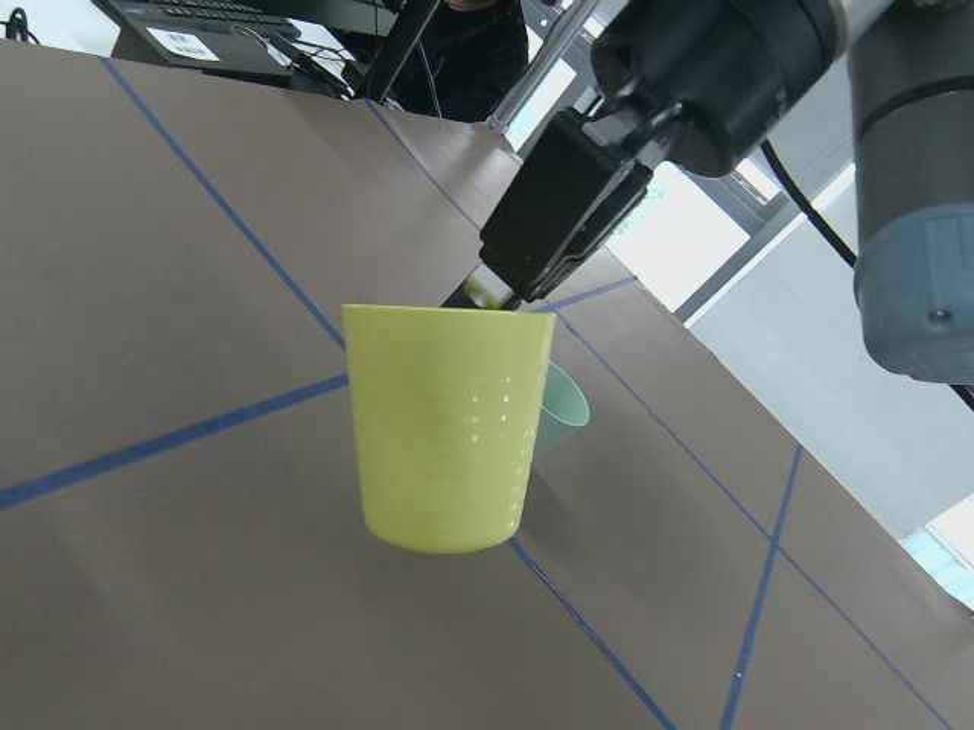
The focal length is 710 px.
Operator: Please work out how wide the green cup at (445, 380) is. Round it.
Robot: Side to side, the width of the green cup at (445, 380) is about 0.07 m.
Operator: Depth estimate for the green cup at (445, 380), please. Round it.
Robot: The distance between the lens and the green cup at (445, 380) is 0.23 m.
